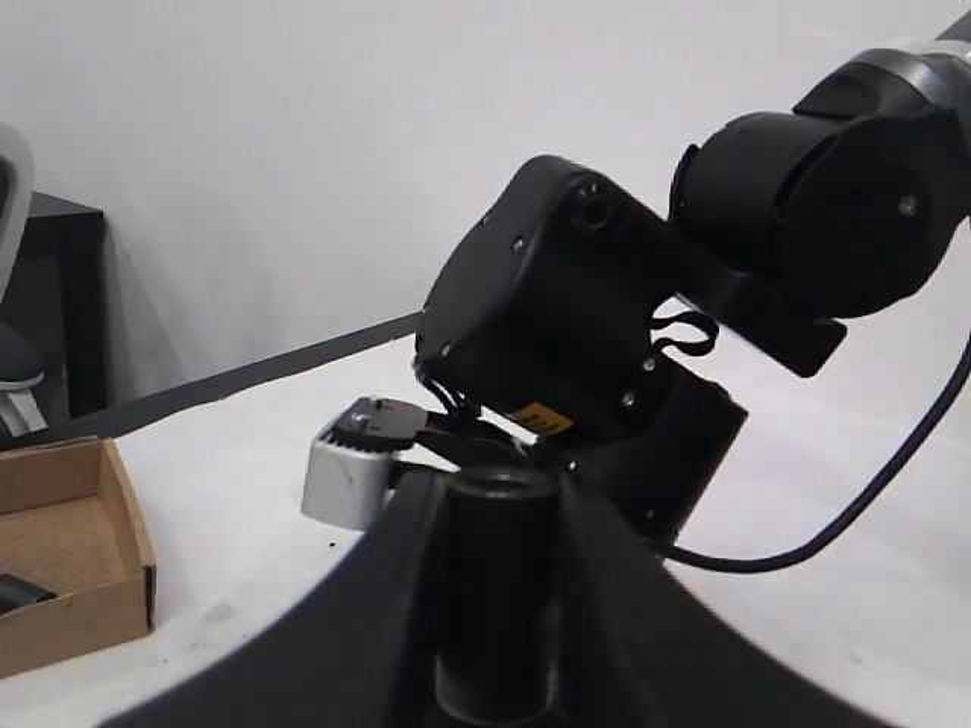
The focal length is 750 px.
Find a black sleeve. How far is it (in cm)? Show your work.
Pixel: (493, 607)
Edge pixels: (445, 594), (553, 598)
Size in the image = √((553 − 445)² + (598 − 594)²) = 108 px
Real size ≈ 1.5 cm
Depth = focal length × real size / size in the image = 750 × 1.5 / 108 = 10.4 cm
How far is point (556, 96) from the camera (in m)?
0.838
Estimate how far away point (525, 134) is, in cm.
87.0
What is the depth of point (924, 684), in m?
0.393
